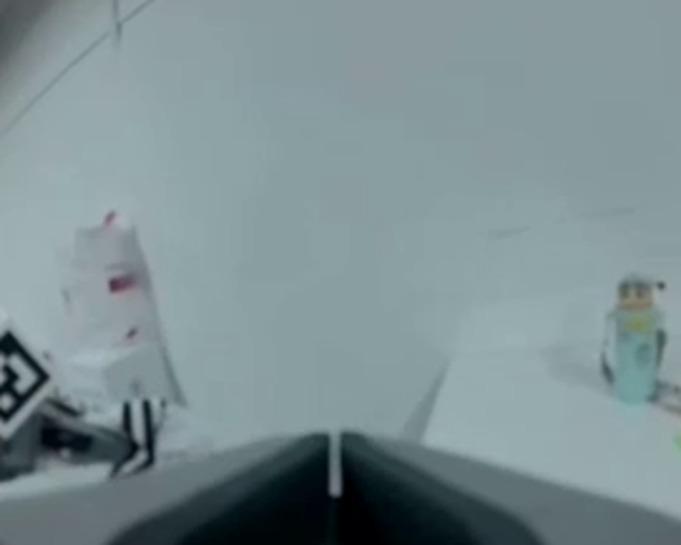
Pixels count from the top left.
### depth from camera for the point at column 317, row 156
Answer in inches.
Its depth is about 39.5 in.

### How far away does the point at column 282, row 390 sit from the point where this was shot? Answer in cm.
Its depth is about 120.6 cm.

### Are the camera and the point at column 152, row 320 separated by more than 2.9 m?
no

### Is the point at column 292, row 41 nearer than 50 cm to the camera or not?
no

